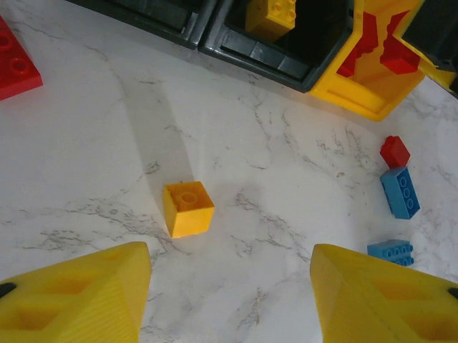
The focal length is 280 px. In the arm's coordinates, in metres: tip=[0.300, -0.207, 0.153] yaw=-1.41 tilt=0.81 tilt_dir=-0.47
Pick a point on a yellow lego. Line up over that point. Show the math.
Yellow lego: pixel (187, 208)
Where the gripper would land: (134, 224)
Error right in the picture ≈ 0.031 m
Error up in the picture ≈ 0.013 m
Picture right, in the arm's axes = (cos(yaw), sin(yaw)) = (cos(-1.41), sin(-1.41)) = (0.160, -0.987)
Picture up, in the arm's axes = (-sin(yaw), cos(yaw)) = (0.987, 0.160)
Move = error right × picture right + error up × picture up = 0.031 × (0.160, -0.987) + 0.013 × (0.987, 0.160) = (0.018, -0.029) m
Target = tip + move = (0.300, -0.207) + (0.018, -0.029) = (0.318, -0.236) m
Distance to move = √(0.018² + (-0.029)²) = 0.034 m
Lined up already (within 0.02 m)? 0.034 ≥ 0.02, so no
